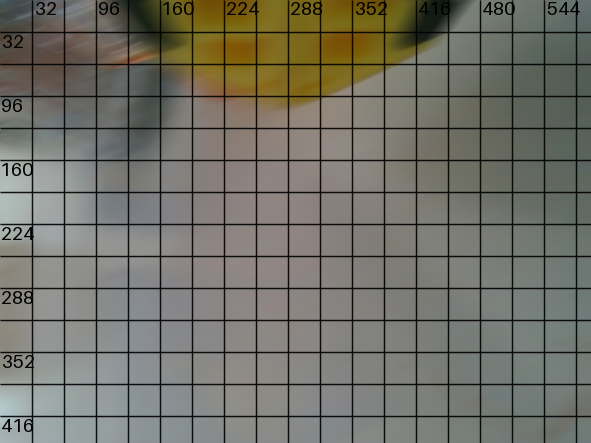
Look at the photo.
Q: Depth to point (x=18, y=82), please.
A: 19.9 centimeters
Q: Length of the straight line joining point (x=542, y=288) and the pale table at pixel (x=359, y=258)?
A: 4.6 centimeters
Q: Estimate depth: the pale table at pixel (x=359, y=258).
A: 10.6 centimeters
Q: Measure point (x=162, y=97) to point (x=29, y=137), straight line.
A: 81.5 centimeters
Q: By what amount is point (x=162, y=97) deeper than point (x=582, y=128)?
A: 16.4 centimeters
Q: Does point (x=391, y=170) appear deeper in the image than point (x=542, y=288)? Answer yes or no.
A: yes
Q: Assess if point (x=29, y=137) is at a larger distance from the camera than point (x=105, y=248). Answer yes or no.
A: yes
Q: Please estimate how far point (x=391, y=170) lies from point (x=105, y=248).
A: 25.5 centimeters
